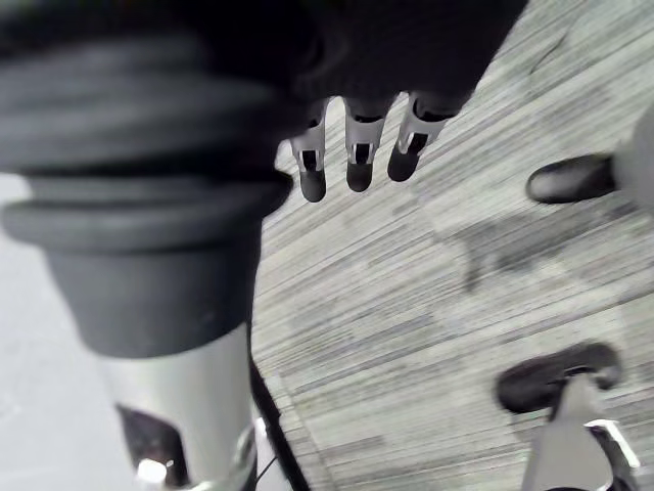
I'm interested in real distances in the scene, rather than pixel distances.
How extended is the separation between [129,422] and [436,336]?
623mm

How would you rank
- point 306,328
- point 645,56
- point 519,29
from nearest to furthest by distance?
point 645,56, point 519,29, point 306,328

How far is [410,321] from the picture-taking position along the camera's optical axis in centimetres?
64.9

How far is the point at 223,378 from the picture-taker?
0.311 ft

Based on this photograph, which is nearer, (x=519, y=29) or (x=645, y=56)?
(x=645, y=56)

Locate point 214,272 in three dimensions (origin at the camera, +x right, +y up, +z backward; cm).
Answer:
(-2.5, -0.4, -7.5)

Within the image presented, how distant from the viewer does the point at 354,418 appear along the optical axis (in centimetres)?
71.8

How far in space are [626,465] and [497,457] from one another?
38.8 cm

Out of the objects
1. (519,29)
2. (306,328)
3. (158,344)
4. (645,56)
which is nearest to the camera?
(158,344)

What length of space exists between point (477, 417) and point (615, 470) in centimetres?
38.0

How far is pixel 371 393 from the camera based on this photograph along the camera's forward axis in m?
0.695

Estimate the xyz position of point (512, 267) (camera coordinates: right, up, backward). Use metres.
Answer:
(0.353, -0.023, -0.565)

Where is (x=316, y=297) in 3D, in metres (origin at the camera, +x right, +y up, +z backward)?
(-0.006, -0.101, -0.742)

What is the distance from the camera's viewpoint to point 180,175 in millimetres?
54

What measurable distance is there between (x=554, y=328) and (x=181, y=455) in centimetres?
64.4

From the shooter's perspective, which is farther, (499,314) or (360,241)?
(360,241)

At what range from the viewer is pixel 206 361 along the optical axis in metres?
0.088

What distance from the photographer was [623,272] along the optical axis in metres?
0.498

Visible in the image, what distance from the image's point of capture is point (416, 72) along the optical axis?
58mm

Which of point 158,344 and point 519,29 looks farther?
point 519,29

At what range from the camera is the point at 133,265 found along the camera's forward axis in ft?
0.210

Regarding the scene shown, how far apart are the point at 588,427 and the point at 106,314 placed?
0.442 metres

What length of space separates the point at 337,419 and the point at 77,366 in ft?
1.790
